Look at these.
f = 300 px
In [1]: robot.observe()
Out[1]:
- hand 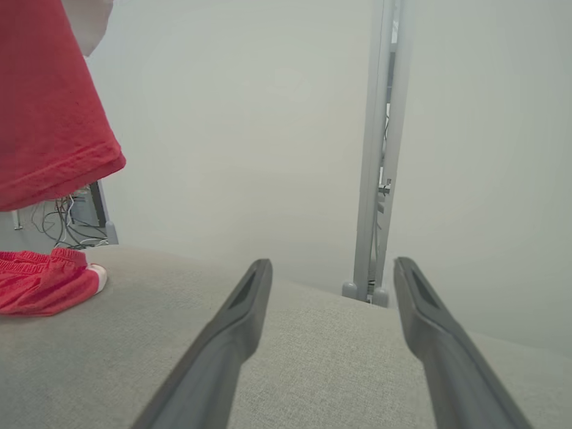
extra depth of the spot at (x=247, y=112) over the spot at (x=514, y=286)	21.4 cm.
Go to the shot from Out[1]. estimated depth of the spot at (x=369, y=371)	28.2 cm.
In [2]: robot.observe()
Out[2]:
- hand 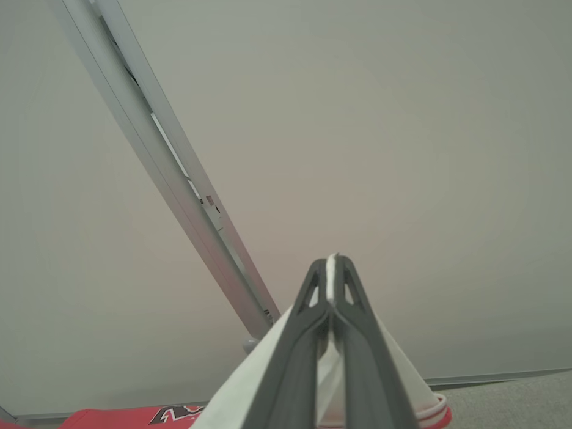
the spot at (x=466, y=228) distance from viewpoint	32.9 cm.
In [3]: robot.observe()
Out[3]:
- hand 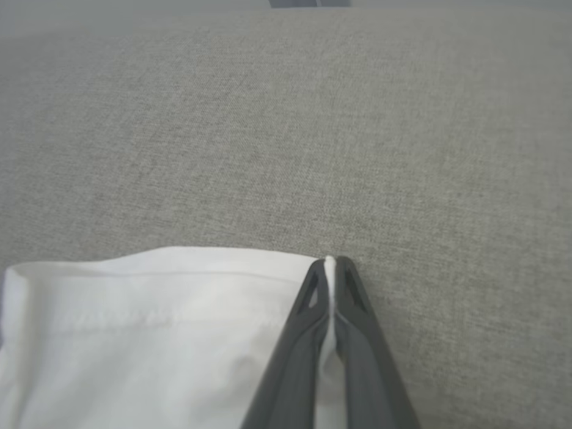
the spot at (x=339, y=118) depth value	15.1 cm.
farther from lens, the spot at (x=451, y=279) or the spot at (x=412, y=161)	The spot at (x=412, y=161).
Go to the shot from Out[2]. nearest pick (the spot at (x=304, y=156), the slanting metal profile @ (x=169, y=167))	The spot at (x=304, y=156).
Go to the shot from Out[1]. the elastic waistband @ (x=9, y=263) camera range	43.9 cm.
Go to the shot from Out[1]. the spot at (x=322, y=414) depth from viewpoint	23.8 cm.
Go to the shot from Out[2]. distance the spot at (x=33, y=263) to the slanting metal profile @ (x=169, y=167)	35.0 cm.
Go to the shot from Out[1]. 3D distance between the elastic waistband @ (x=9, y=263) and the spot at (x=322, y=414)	45.6 cm.
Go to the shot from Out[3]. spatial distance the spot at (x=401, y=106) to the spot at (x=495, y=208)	6.9 cm.
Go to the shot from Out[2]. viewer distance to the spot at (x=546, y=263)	31.7 cm.
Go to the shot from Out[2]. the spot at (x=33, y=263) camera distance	56.2 cm.
